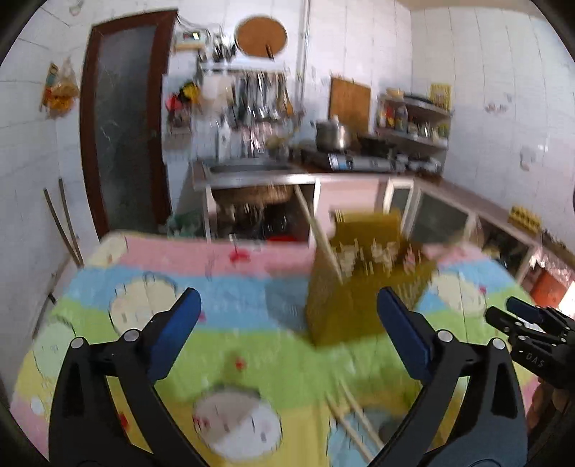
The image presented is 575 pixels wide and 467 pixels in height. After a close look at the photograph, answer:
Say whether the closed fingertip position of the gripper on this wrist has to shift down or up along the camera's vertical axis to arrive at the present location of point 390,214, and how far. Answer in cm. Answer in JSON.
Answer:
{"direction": "up", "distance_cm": 5.4}

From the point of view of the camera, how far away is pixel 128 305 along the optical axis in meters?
0.27

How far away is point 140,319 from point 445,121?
2.41 meters

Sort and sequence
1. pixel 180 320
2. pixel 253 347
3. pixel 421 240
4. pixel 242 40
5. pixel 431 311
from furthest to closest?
pixel 421 240 > pixel 242 40 > pixel 431 311 > pixel 253 347 > pixel 180 320

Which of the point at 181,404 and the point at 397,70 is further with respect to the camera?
the point at 397,70

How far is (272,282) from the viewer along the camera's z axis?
0.37 m

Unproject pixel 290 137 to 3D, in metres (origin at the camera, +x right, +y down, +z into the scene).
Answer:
(0.025, -0.651, 1.492)

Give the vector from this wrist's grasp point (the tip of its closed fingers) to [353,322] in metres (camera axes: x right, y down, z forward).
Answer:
(0.081, 0.079, 0.115)

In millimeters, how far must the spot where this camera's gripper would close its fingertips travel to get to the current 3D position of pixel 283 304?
215

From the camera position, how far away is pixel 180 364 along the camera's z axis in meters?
0.21

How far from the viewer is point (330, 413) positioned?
0.18m

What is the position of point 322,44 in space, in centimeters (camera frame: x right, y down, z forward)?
(27.1, -141.8, 125.9)

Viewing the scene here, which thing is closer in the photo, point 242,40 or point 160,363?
point 160,363

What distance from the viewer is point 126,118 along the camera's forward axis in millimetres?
1014

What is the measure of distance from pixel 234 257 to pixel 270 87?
51.56 inches

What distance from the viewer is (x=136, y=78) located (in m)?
0.91

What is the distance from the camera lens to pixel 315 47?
1.25 meters

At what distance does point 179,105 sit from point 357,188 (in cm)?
120.8

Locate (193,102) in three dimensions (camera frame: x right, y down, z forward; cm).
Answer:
(-53.7, -72.5, 104.6)

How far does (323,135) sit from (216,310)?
1.24 metres

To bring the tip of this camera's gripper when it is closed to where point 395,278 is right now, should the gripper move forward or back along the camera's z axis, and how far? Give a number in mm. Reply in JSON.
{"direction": "forward", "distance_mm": 92}

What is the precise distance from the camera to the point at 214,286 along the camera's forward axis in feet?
1.14

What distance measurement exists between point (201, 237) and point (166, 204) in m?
0.47

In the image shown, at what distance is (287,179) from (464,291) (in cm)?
86.8

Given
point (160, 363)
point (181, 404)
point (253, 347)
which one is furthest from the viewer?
point (253, 347)

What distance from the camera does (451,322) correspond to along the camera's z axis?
0.29 m
